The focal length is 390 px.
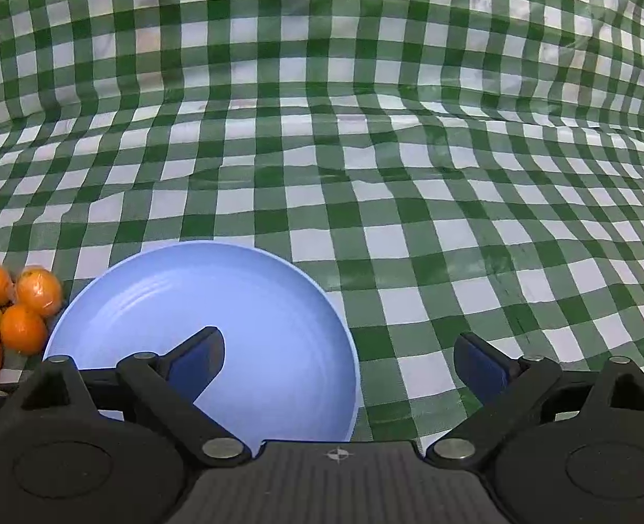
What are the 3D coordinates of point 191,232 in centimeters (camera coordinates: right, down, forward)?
(-10.6, -2.3, 30.9)

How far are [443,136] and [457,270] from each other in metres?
0.182

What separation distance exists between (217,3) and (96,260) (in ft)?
1.058

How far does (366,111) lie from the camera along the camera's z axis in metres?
0.435

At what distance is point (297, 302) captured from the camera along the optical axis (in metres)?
0.261

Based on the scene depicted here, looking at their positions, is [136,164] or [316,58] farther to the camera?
[316,58]

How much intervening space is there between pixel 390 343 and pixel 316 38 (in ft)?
1.212

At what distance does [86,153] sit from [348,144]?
0.964 ft

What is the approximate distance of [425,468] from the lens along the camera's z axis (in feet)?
0.176

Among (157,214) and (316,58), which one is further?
(316,58)

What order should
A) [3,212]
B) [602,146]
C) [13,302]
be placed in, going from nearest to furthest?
[13,302] < [3,212] < [602,146]

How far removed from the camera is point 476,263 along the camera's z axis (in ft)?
1.004

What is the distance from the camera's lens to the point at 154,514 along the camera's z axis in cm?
4.2

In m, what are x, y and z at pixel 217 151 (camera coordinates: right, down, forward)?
(-0.108, -0.112, 0.384)

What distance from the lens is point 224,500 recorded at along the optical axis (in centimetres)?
4.7

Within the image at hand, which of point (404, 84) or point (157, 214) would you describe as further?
point (404, 84)

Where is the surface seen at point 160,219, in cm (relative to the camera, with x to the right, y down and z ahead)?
(-13.8, -3.4, 31.5)

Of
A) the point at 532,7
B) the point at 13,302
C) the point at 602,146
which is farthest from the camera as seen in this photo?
the point at 602,146

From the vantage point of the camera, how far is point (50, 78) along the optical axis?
0.383 m

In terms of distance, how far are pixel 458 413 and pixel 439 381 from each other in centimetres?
2.6

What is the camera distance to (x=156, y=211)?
32.0 centimetres

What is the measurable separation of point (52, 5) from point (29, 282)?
0.362 m

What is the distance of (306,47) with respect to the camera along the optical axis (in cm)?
43.1
